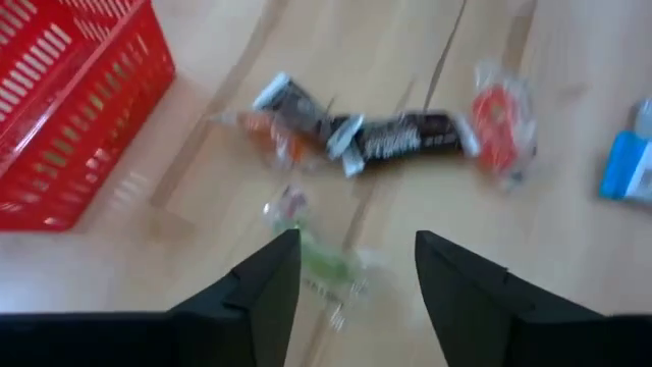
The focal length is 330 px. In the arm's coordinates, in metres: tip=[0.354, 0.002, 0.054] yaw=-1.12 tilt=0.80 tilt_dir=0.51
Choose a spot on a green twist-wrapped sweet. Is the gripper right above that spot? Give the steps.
Green twist-wrapped sweet: at (325, 267)
Where the gripper would land: (357, 277)
Error right in the image ~ -0.016 m
Error up in the image ~ 0.004 m
Image right, in the arm's axes = (cos(yaw), sin(yaw)) = (cos(-1.12), sin(-1.12)) = (0.436, -0.900)
Image up, in the arm's axes = (-sin(yaw), cos(yaw)) = (0.900, 0.436)
Move = error right * image right + error up * image up = -0.016 * (0.436, -0.900) + 0.004 * (0.900, 0.436) = (-0.003, 0.016) m
New position = tip + move = (0.354, 0.002) + (-0.003, 0.016) = (0.351, 0.018) m
Distance to move = sqrt((-0.003)**2 + 0.016**2) = 0.016 m
Lined up (within 0.02 m)? 0.016 < 0.02, so yes
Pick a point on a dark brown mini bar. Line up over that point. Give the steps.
Dark brown mini bar: at (409, 133)
Where the gripper would land: (357, 277)
Error right in the image ~ 0.030 m
Error up in the image ~ 0.070 m
Image right, in the arm's axes = (cos(yaw), sin(yaw)) = (cos(-1.12), sin(-1.12)) = (0.436, -0.900)
Image up, in the arm's axes = (-sin(yaw), cos(yaw)) = (0.900, 0.436)
Move = error right * image right + error up * image up = 0.030 * (0.436, -0.900) + 0.070 * (0.900, 0.436) = (0.076, 0.004) m
New position = tip + move = (0.354, 0.002) + (0.076, 0.004) = (0.430, 0.006) m
Distance to move = sqrt(0.076**2 + 0.004**2) = 0.076 m
Lined up before the move (within 0.02 m)? 0.076 >= 0.02, so no
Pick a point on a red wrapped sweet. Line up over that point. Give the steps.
Red wrapped sweet: at (501, 120)
Where the gripper would land: (357, 277)
Error right in the image ~ 0.079 m
Error up in the image ~ 0.076 m
Image right, in the arm's axes = (cos(yaw), sin(yaw)) = (cos(-1.12), sin(-1.12)) = (0.436, -0.900)
Image up, in the arm's axes = (-sin(yaw), cos(yaw)) = (0.900, 0.436)
Move = error right * image right + error up * image up = 0.079 * (0.436, -0.900) + 0.076 * (0.900, 0.436) = (0.103, -0.038) m
New position = tip + move = (0.354, 0.002) + (0.103, -0.038) = (0.457, -0.036) m
Distance to move = sqrt(0.103**2 + (-0.038)**2) = 0.110 m
Lined up before the move (within 0.02 m)? 0.110 >= 0.02, so no
